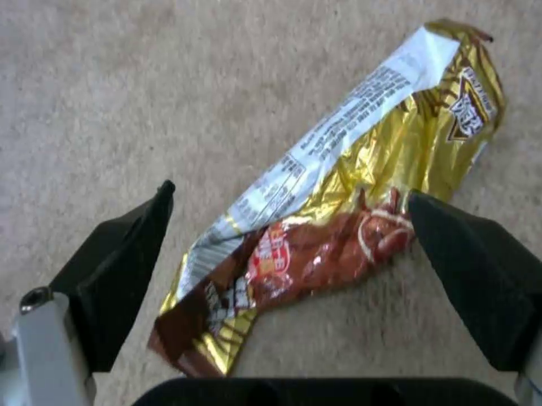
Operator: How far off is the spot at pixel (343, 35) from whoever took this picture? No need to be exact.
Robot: 18 centimeters
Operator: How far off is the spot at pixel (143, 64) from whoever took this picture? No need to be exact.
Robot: 20 centimeters
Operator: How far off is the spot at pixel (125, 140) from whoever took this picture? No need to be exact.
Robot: 20 centimeters
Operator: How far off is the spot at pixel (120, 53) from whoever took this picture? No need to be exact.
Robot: 20 centimeters
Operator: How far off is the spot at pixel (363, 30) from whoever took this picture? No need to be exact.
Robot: 18 centimeters
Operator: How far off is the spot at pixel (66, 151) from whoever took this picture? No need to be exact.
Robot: 20 centimeters
